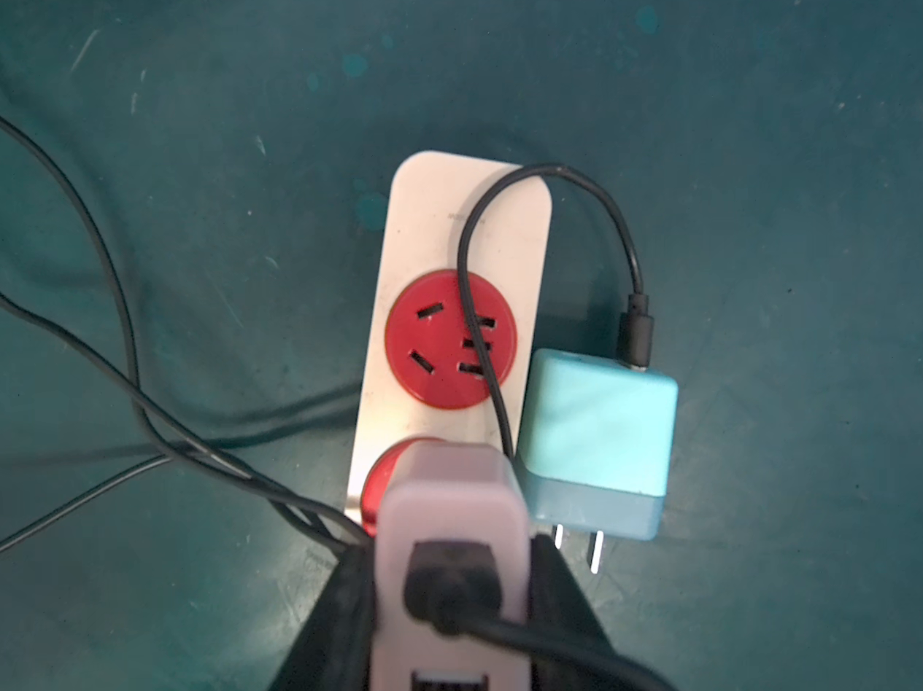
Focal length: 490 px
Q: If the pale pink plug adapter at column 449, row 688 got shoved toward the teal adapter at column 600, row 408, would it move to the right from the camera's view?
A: yes
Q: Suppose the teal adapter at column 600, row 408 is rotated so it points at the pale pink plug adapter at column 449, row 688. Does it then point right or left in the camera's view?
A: left
